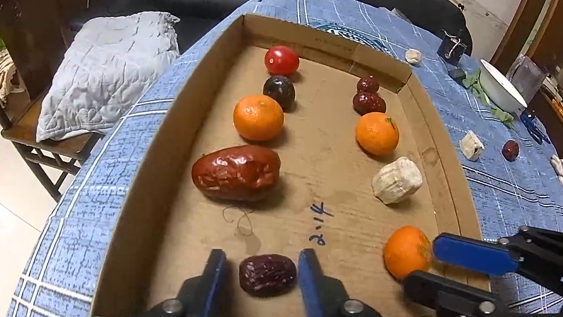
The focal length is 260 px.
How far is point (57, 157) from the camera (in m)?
0.55
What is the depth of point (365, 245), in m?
0.14
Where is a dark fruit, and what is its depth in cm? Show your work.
Location: (278, 91)
Edge pixels: (267, 79), (294, 101)
Apparent size = sqrt((294 - 267)^2 + (101 - 79)^2) = 35 px
Real size ≈ 2.6 cm
Depth = focal length * real size / apparent size = 260 * 2.6 / 35 = 19.3 cm
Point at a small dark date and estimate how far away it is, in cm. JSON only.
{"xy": [267, 275], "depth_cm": 11.3}
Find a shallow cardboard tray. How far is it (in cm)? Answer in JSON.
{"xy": [332, 193], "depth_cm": 16.1}
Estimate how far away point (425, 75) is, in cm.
32.6
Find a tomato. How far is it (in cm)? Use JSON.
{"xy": [281, 59], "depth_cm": 20.4}
